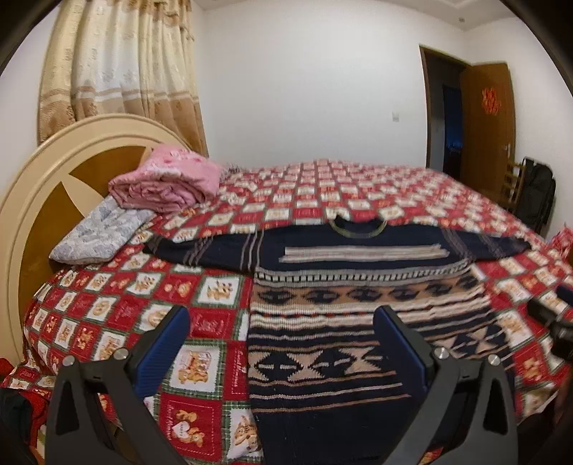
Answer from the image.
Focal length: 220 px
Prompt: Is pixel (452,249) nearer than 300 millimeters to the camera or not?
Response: no

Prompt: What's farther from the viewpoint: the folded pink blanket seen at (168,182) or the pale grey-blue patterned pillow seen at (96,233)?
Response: folded pink blanket

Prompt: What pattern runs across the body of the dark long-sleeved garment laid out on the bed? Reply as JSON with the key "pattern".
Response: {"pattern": "horizontal stripes"}

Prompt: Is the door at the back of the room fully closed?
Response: No, it's open.

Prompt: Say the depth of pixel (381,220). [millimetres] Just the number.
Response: 565

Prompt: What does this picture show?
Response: A bedroom seen from a robot gripper, with a long-sleeved top spread out on a bed that has a patterned red cover, bedding piled by the headboard, and an open door in the background.

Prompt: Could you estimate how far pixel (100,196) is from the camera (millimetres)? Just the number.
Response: 725

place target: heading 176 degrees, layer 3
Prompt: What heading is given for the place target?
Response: The heading given is 176 degrees.

